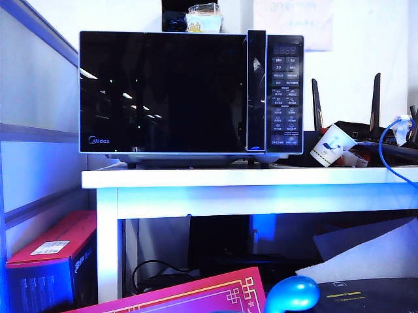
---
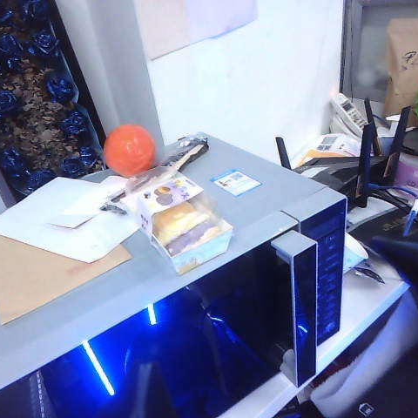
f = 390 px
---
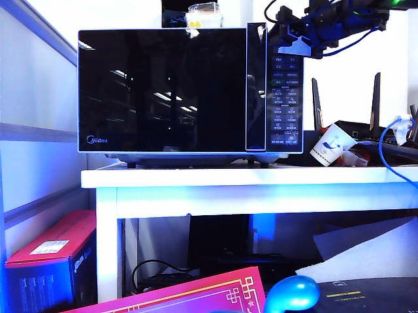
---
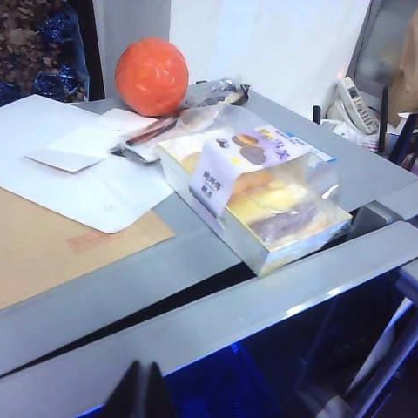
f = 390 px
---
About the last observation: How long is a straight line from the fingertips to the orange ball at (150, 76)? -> 340 millimeters.
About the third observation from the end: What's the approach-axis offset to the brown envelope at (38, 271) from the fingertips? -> 290 millimeters.
